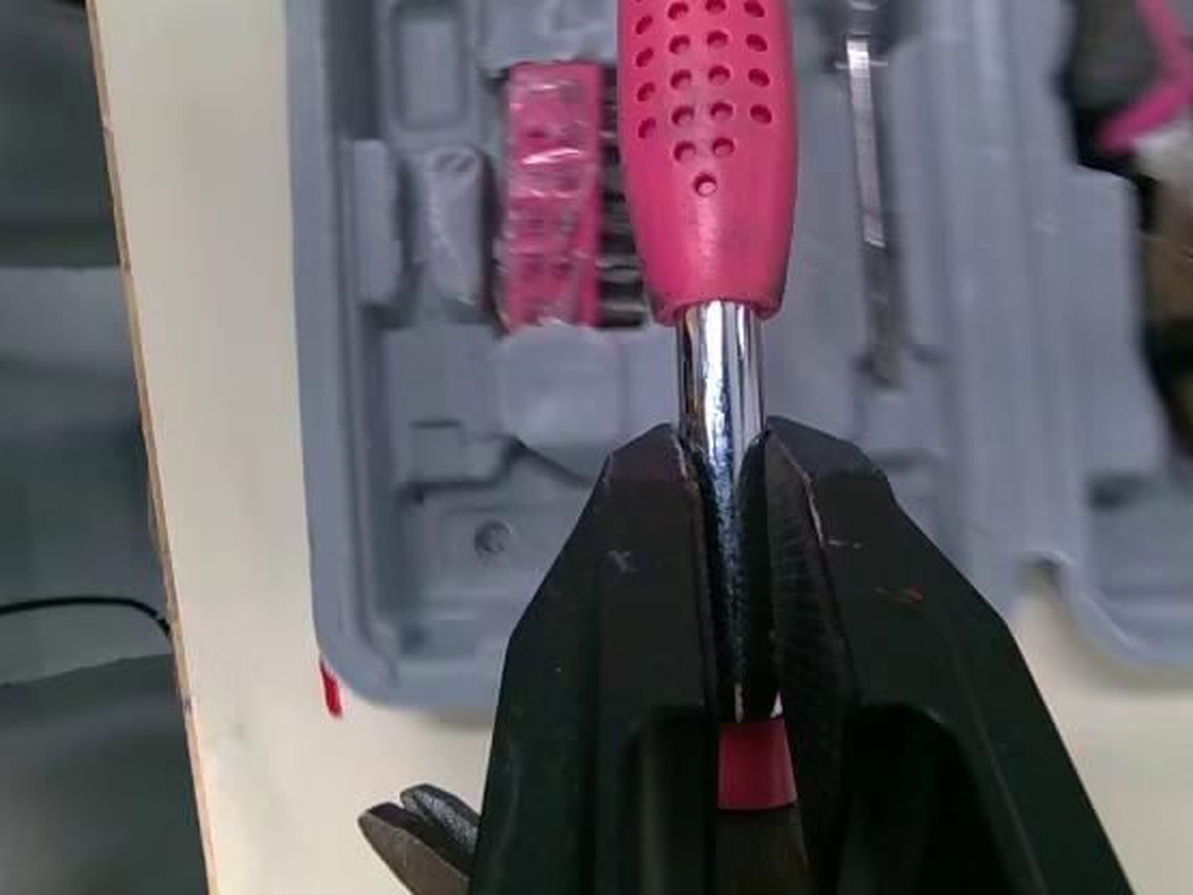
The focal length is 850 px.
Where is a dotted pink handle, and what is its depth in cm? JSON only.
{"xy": [706, 82], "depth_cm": 10.2}
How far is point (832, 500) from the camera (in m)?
0.07
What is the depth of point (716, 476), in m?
0.09
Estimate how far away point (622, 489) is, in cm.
7.8
